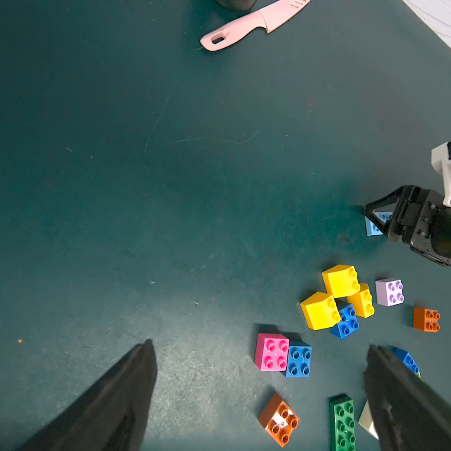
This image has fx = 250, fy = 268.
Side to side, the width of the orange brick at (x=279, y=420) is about 40 mm.
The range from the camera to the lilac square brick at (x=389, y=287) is 360 mm.
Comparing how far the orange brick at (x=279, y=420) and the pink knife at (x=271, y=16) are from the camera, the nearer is the orange brick.
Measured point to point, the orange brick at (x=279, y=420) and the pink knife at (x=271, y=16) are 458 mm apart.
